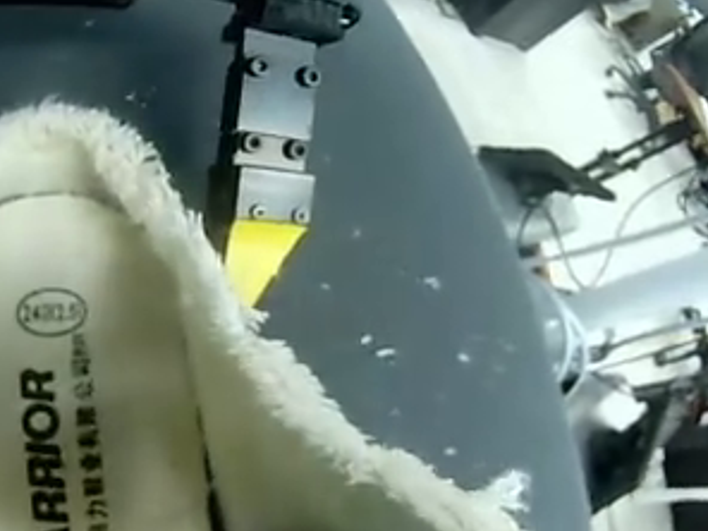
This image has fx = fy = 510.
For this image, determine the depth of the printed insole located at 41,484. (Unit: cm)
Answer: about 9.1 cm
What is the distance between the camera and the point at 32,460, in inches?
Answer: about 3.6 in
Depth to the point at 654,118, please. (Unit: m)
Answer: about 3.038 m
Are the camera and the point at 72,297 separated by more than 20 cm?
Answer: no
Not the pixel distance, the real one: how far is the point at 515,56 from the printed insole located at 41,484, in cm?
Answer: about 262.1 cm
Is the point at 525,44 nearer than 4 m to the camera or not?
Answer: yes
